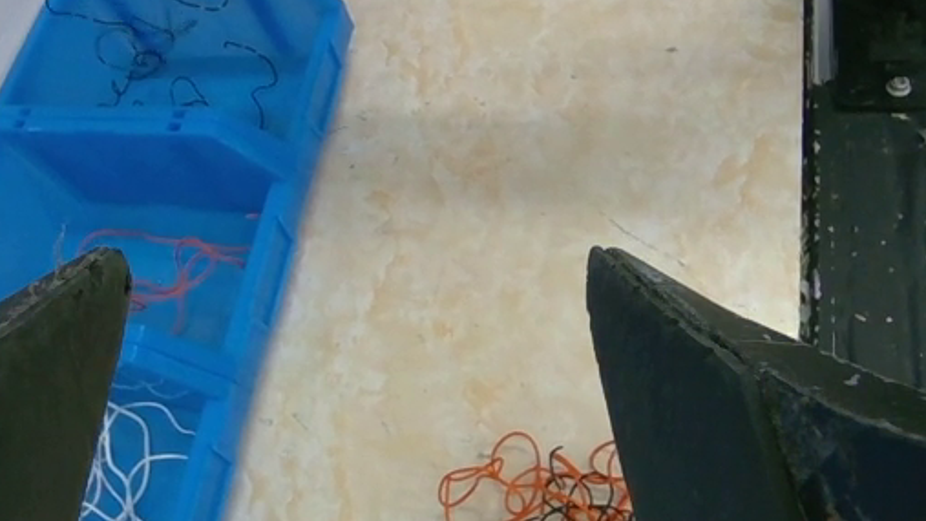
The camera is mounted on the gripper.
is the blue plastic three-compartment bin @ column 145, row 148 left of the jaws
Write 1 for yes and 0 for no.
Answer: 1
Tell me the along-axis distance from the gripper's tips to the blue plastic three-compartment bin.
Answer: 286 millimetres.
